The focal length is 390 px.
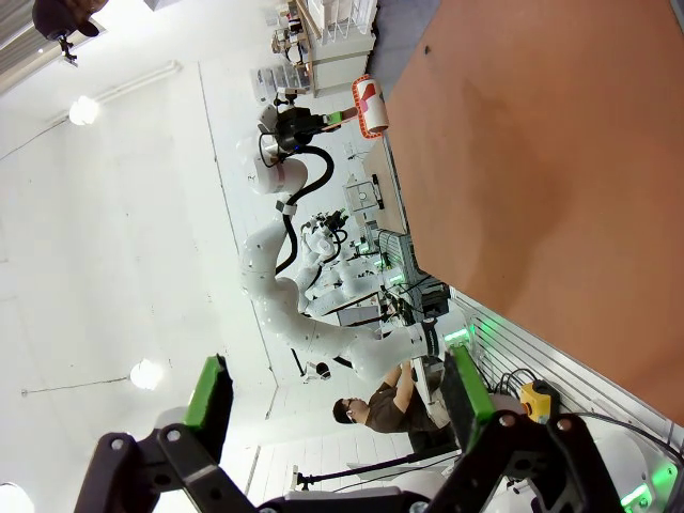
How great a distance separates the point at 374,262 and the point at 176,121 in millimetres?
2374

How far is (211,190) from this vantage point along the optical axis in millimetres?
3538

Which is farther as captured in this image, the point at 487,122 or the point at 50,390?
the point at 50,390

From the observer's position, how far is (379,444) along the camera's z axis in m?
3.034

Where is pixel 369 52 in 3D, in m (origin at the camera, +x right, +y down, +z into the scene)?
(0.275, -2.172, 3.555)

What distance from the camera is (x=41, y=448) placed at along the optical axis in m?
2.657

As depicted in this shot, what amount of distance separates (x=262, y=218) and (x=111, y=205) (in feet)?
5.186

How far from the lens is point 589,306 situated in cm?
40.0

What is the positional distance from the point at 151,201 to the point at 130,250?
53.5 centimetres

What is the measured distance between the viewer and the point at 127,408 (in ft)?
11.640

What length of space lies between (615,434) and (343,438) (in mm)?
3047

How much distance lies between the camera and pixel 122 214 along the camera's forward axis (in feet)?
11.159

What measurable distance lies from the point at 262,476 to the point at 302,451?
430mm

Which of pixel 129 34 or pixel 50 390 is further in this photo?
pixel 50 390

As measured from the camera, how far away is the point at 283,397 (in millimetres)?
3834

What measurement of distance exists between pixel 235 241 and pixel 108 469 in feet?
12.156

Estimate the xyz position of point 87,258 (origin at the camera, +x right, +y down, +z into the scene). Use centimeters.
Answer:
(-262.0, -6.0, 335.2)

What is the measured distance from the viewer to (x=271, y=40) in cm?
334.2

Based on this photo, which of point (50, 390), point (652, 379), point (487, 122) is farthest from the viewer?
point (50, 390)

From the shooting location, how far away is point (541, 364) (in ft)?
2.383

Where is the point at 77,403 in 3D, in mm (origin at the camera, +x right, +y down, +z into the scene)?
(-2906, 1529, 3321)

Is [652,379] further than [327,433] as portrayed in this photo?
No

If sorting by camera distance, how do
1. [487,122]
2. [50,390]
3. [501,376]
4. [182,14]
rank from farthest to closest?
[50,390], [182,14], [501,376], [487,122]
